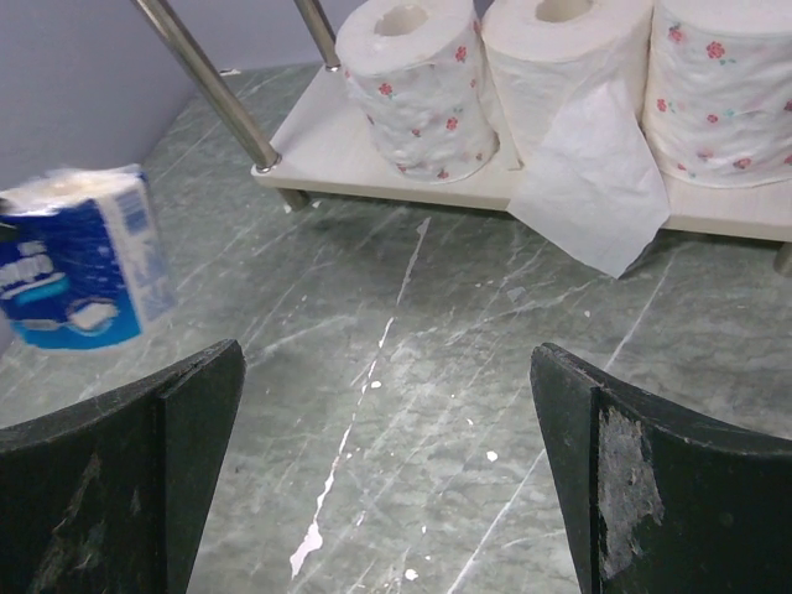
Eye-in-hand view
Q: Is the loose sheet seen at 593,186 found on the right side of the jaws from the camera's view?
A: yes
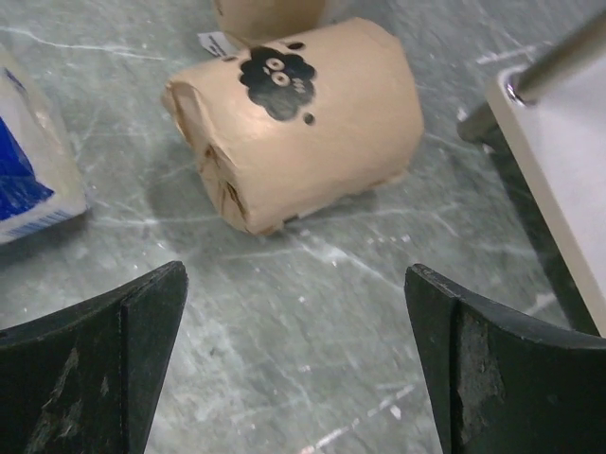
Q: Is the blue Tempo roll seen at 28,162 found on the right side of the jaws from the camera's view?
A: no
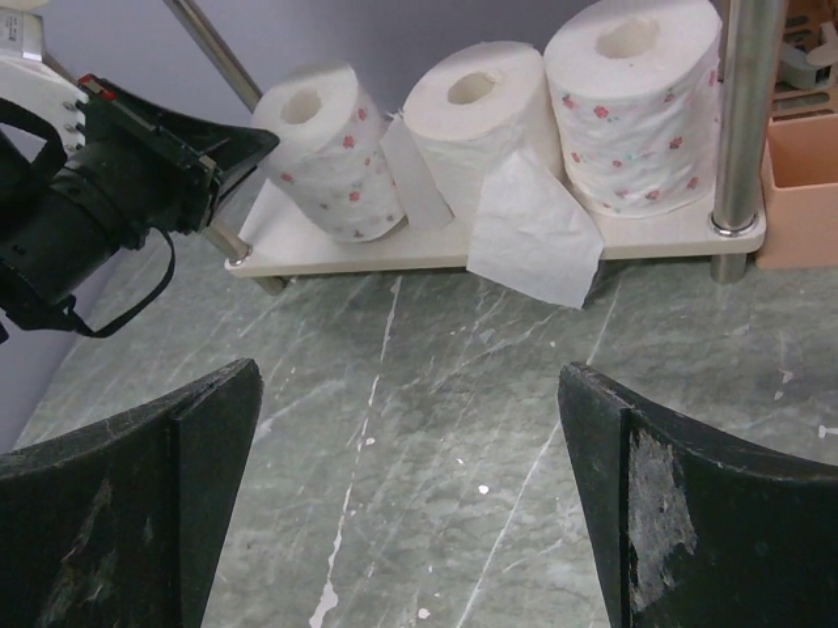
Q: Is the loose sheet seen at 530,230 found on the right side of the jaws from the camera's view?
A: yes
